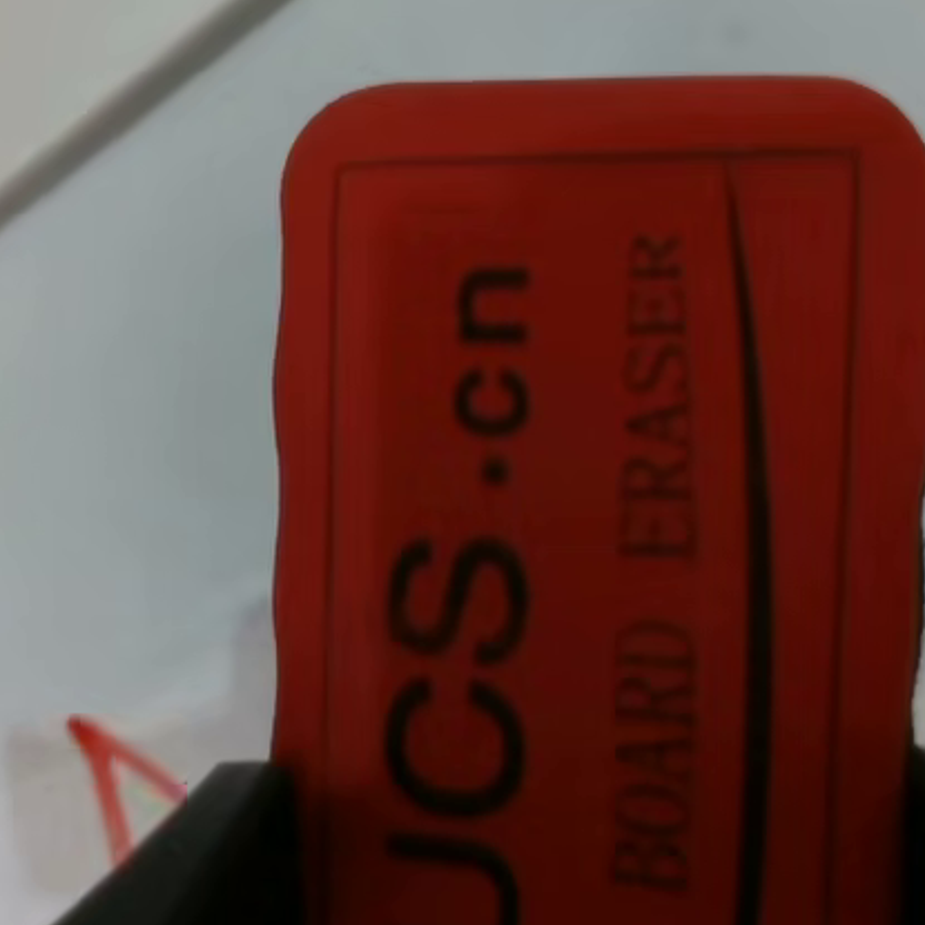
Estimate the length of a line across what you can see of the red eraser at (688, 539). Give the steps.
Physical span ≈ 4.8 cm
Opposite edges: (282, 536), (919, 541)
Span in pixels = sqrt((919 - 282)^2 + (541 - 536)^2) = 637 px
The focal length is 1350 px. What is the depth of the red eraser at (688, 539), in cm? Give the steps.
Depth = focal length * physical span / span in pixels = 1350 * 4.8 / 637 = 10.2 cm
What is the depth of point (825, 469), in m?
0.10
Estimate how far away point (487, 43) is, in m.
0.17
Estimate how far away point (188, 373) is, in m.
0.17
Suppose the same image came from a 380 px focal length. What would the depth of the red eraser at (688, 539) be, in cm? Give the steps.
Depth = focal length * physical span / span in pixels = 380 * 4.8 / 637 = 2.9 cm
